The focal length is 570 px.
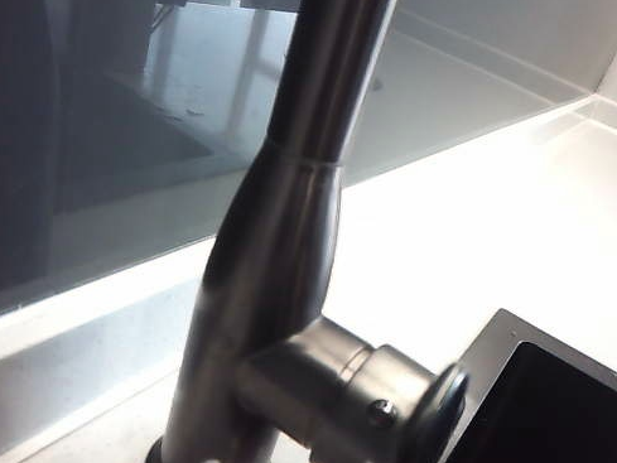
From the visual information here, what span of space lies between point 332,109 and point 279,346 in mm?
73

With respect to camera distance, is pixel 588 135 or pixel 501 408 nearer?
pixel 501 408

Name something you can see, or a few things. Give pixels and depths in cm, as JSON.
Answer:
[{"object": "faucet", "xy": [299, 244], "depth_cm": 16.6}]

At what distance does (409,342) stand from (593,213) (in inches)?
17.06

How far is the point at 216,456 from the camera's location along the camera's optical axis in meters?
0.197

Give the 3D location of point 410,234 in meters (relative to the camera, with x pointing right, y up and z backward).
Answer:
(0.085, -0.002, -0.472)

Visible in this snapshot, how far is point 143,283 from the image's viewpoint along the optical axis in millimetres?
239

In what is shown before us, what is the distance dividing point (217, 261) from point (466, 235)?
0.368m

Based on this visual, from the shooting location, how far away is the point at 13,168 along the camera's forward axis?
0.188 meters

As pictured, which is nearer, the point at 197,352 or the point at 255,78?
the point at 197,352

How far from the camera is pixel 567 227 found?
23.46 inches

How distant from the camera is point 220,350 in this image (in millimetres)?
179

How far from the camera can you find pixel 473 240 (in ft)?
1.629

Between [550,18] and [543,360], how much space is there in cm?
40.3

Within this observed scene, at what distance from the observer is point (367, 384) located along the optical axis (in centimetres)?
16.6

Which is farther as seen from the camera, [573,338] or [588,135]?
[588,135]

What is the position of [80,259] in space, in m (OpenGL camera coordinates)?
(-0.087, -0.011, -0.227)

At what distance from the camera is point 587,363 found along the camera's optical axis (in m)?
0.366
